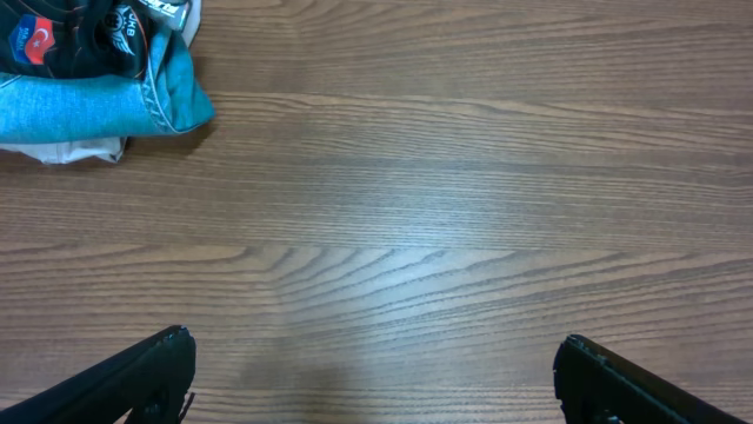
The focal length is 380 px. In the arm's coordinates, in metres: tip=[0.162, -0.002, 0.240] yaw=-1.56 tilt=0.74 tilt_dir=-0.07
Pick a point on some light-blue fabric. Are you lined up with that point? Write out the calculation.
Light-blue fabric: pixel (55, 111)
Going straight down, the gripper lands at: (353, 330)
Offset right in the picture ~ -0.238 m
Offset up in the picture ~ 0.161 m
Picture right, in the arm's axes = (cos(yaw), sin(yaw)) = (cos(-1.56), sin(-1.56)) = (0.011, -1.000)
Picture up, in the arm's axes = (-sin(yaw), cos(yaw)) = (1.000, 0.011)
Move = offset right * picture right + offset up * picture up = -0.238 * (0.011, -1.000) + 0.161 * (1.000, 0.011) = (0.158, 0.240) m
New position = tip + move = (0.162, -0.002) + (0.158, 0.240) = (0.320, 0.238) m
Length of the move = sqrt(0.158**2 + 0.240**2) = 0.287 m
Lined up (within 0.02 m)? 0.287 >= 0.02, so no
